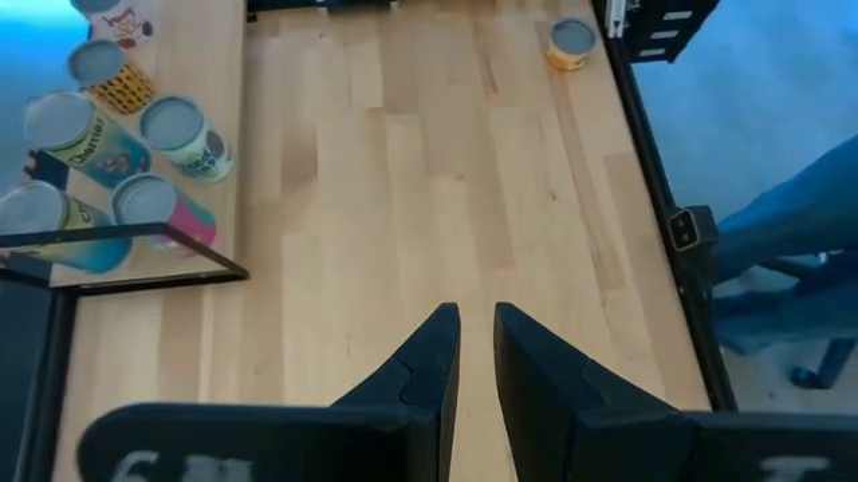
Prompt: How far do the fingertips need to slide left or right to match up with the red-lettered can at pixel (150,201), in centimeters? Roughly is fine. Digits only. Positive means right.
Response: -28

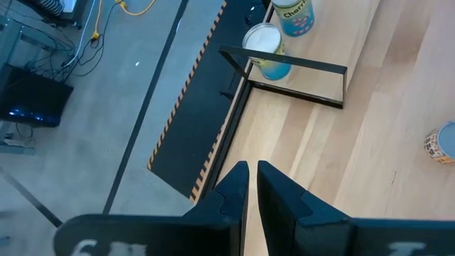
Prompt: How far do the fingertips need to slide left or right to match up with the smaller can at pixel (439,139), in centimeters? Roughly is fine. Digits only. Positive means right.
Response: 30

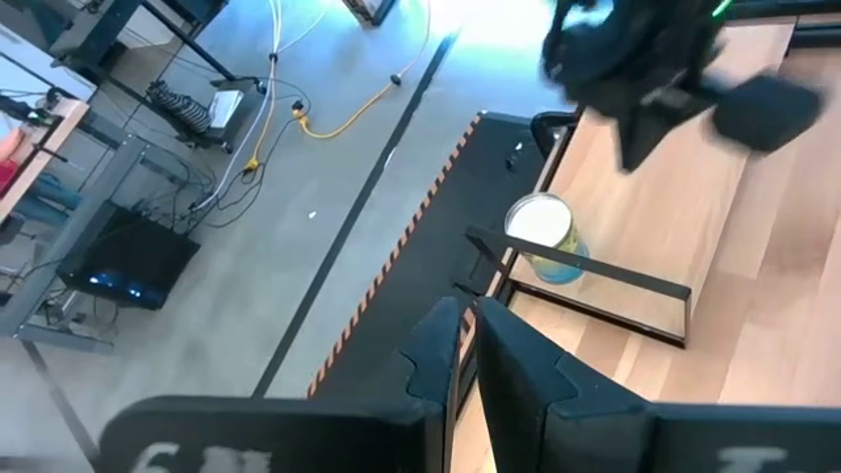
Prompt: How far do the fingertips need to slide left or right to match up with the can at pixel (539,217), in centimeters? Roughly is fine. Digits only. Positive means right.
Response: 11

